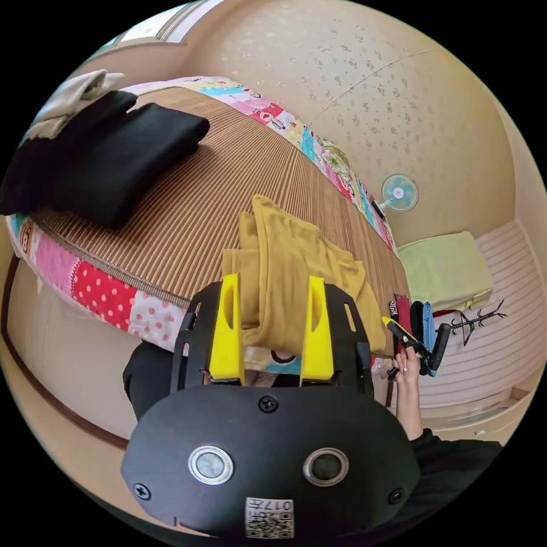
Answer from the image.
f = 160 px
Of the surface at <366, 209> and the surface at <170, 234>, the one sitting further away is the surface at <366, 209>.
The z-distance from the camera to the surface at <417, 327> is 595 millimetres.
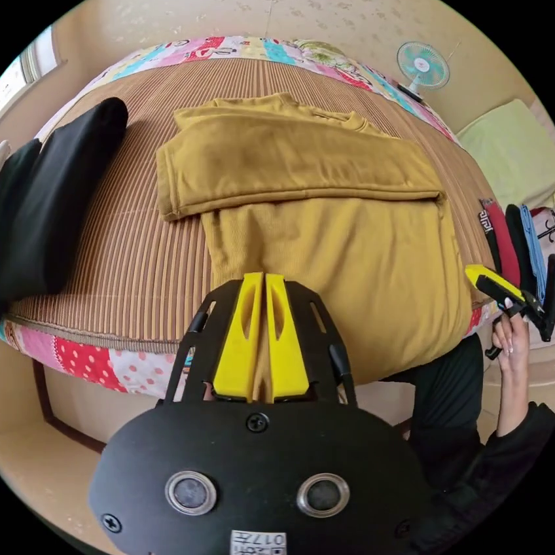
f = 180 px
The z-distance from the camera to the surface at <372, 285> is 196 millimetres.
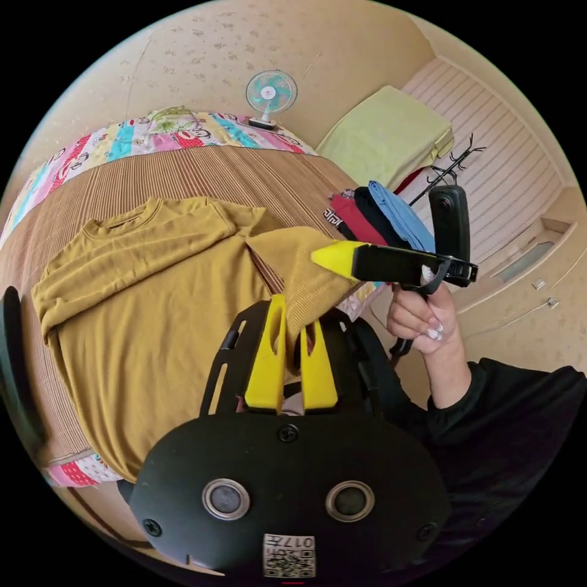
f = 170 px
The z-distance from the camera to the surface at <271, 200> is 511 millimetres.
